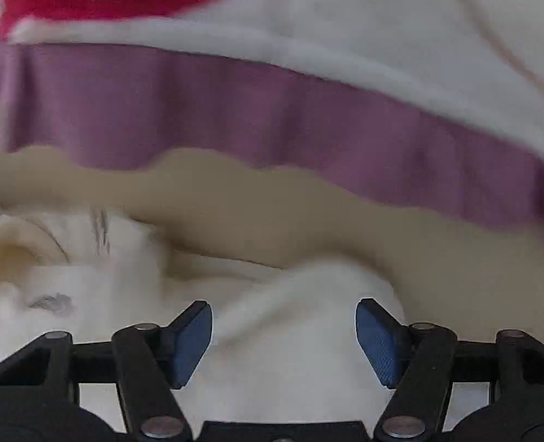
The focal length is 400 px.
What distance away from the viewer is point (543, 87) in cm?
14.8

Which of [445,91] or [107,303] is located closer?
[445,91]

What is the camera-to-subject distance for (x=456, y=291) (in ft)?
0.860

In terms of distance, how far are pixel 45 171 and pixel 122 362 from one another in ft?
1.009

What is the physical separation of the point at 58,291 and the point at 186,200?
0.425 ft

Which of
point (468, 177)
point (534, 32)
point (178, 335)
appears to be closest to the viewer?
point (178, 335)

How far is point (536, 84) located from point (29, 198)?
42.6cm

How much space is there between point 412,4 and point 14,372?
18.3 cm

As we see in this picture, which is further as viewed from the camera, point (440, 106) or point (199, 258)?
point (199, 258)

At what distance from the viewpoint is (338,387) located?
24.3 centimetres

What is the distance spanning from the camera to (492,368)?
0.264ft

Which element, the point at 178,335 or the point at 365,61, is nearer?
the point at 178,335

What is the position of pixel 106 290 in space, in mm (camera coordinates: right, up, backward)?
(-125, -52, -288)

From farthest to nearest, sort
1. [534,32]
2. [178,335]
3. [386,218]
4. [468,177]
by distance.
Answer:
[386,218] → [468,177] → [534,32] → [178,335]

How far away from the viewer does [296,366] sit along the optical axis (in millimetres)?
252

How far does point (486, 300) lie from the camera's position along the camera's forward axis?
0.260 m

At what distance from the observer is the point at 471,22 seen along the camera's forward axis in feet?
0.469

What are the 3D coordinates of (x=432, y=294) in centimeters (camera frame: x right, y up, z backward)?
(11.4, -5.3, -27.2)

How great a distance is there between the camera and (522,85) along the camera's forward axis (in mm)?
151

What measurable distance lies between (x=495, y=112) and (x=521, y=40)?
36mm

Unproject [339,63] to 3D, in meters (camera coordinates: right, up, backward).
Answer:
(0.028, 0.065, -0.158)

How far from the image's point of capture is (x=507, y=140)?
0.543ft

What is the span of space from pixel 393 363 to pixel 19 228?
35.3 centimetres
